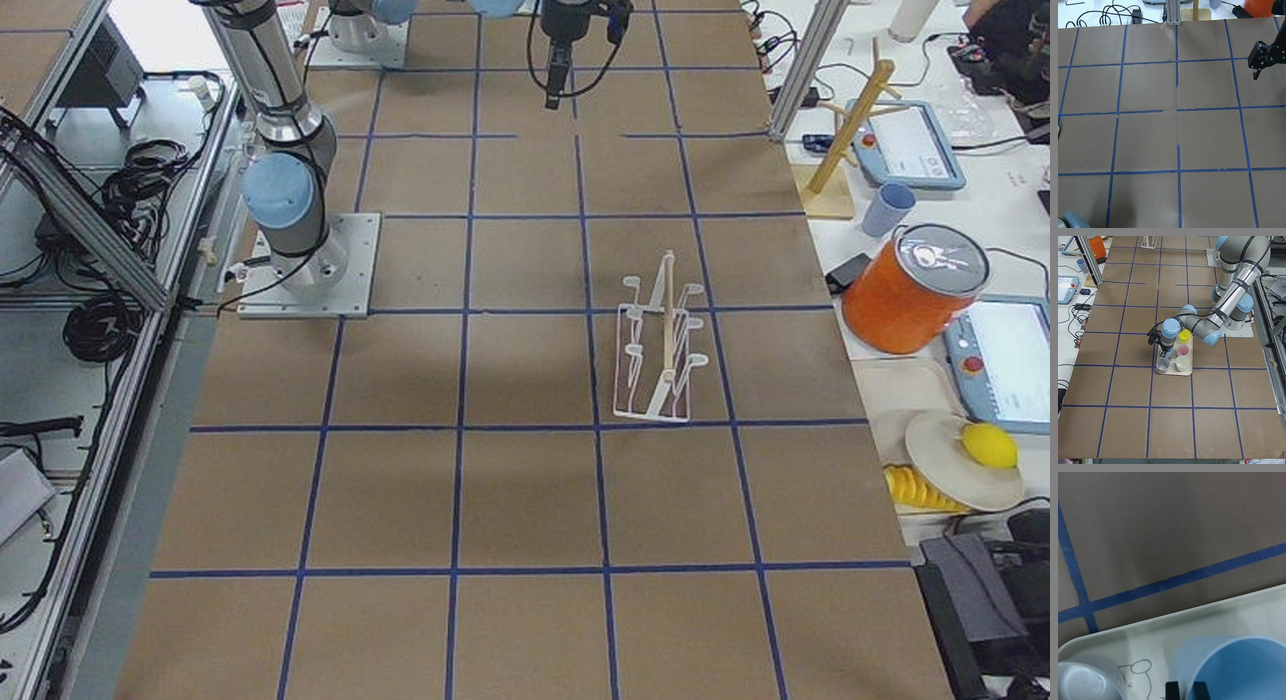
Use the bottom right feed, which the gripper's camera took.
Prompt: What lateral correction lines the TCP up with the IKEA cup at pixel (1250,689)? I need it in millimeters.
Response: right 54

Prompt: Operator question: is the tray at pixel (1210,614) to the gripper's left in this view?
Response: no

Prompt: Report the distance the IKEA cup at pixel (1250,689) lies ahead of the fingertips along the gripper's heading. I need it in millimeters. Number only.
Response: 46

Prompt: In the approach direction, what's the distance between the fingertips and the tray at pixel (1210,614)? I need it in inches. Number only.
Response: 3.5

